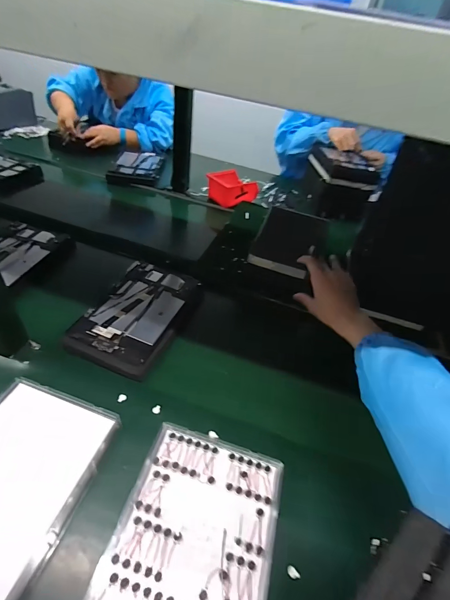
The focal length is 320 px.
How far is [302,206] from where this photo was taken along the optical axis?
1047mm

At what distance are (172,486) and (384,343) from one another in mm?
320

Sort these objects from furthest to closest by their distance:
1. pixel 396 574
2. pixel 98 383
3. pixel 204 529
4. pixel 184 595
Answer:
pixel 98 383 > pixel 204 529 > pixel 184 595 > pixel 396 574

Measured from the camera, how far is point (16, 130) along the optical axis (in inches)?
46.80

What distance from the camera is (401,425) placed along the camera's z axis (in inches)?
12.96

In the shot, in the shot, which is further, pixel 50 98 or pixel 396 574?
pixel 50 98

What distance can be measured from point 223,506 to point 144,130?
46.69 inches

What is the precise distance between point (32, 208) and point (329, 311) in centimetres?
113.4

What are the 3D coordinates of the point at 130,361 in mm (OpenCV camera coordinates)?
(-153, 100, 508)

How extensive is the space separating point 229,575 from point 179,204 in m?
0.934

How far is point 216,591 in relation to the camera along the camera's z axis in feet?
1.030

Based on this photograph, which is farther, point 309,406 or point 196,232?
point 196,232

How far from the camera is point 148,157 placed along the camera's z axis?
43.10 inches

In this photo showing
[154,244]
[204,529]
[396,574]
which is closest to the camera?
[396,574]

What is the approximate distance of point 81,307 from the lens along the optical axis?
0.579 m

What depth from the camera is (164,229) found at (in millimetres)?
1467

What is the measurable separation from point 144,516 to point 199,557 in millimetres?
73

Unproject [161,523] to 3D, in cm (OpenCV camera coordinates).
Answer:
(-7.1, 25.0, 34.9)

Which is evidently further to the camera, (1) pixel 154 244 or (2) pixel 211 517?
(1) pixel 154 244

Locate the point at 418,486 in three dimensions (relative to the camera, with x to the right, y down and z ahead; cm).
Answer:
(18.3, 17.7, 29.9)

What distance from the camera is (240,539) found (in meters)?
0.347

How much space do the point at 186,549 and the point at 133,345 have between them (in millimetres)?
293

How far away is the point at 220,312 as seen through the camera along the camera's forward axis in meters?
0.664
